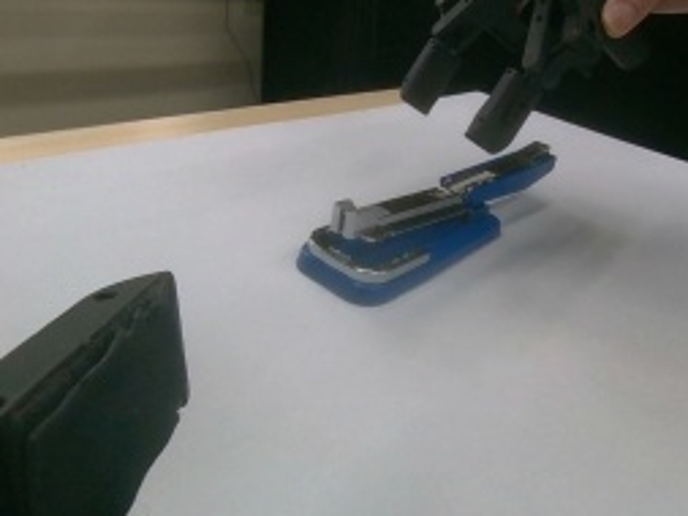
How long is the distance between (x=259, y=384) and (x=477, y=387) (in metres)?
0.090

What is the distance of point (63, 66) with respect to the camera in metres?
1.454

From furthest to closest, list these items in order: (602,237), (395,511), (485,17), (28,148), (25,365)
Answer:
(28,148) → (602,237) → (485,17) → (395,511) → (25,365)

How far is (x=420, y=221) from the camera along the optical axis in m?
0.322

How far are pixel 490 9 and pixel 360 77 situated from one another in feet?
3.407

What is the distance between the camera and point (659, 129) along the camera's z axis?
742 mm

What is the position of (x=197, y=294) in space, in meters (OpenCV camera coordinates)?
(-0.068, 0.017, 0.284)

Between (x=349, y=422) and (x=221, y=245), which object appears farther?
(x=221, y=245)

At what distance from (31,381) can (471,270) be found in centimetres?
28.8

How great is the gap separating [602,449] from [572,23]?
0.206 m

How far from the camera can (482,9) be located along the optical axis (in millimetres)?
320

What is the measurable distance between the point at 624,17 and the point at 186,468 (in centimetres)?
27.6

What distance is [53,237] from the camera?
1.022 feet

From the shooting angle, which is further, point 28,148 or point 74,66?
point 74,66

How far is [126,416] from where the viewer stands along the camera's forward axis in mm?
78

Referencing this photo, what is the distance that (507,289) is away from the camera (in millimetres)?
317

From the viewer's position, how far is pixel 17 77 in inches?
55.32

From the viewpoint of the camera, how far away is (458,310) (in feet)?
0.967

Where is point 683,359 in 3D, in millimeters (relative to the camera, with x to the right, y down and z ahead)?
(169, 51, 278)

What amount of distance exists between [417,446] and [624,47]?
9.72 inches

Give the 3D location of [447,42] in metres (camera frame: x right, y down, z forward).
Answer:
(0.060, -0.124, 0.333)

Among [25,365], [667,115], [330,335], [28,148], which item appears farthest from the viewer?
[667,115]
